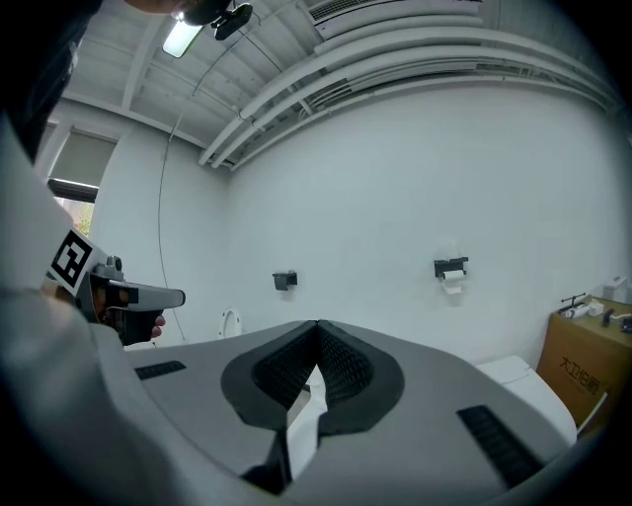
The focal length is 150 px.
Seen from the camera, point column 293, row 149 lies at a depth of 130.3cm.
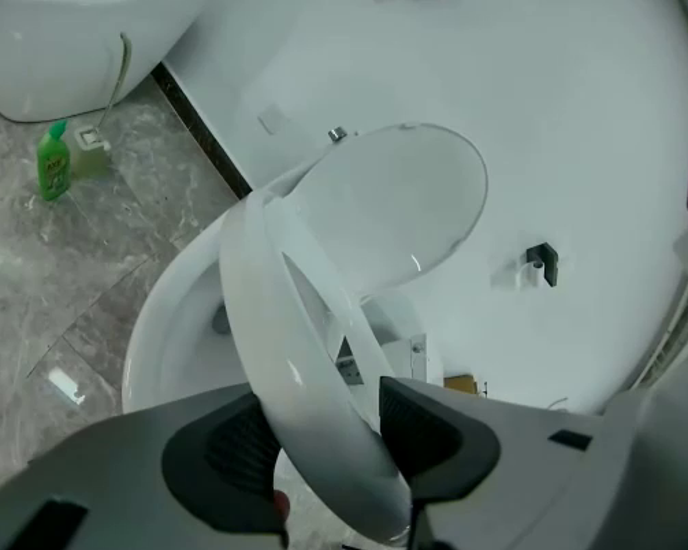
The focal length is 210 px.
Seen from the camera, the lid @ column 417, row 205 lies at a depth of 42.3cm.
